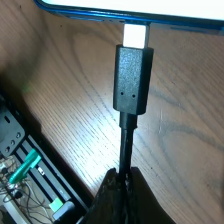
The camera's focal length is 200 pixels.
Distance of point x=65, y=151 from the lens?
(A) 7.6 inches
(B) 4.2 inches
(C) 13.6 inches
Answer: C
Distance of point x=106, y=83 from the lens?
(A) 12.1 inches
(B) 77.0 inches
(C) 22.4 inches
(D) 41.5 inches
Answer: A
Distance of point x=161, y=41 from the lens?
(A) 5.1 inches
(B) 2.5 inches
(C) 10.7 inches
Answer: C
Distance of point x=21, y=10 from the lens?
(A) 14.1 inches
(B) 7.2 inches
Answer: A
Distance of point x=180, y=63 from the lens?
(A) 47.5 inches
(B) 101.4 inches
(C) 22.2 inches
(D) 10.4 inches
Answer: D
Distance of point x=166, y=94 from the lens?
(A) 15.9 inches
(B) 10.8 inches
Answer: B
